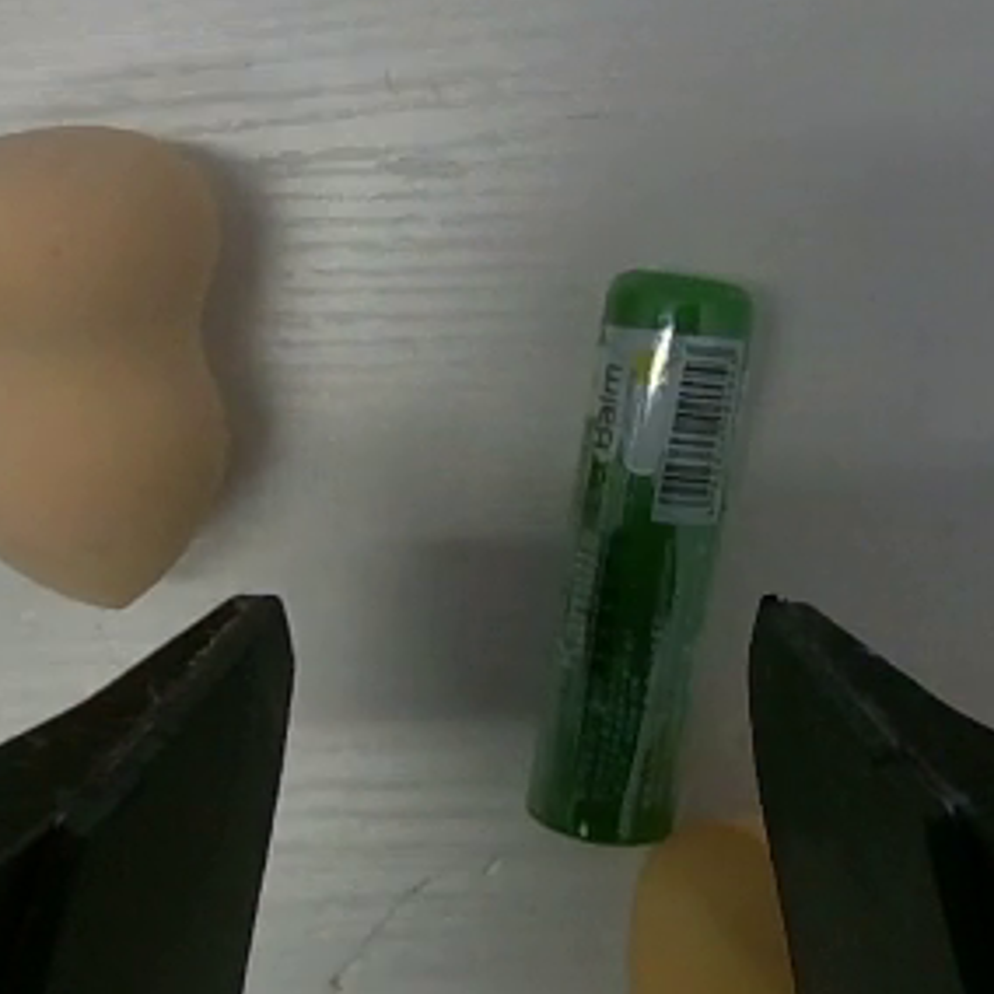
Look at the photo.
Hey, how wide's the green tube? Roughly is fine. Say it as you would aloud.
seventeen millimetres
What's the range from the camera to the green tube? Roughly is fine. Say it as you would aloud.
one hundred fifty-nine millimetres
What's the real length of the green tube, longest dimension? Roughly is fine. Say it as you would aloud.
sixty-eight millimetres
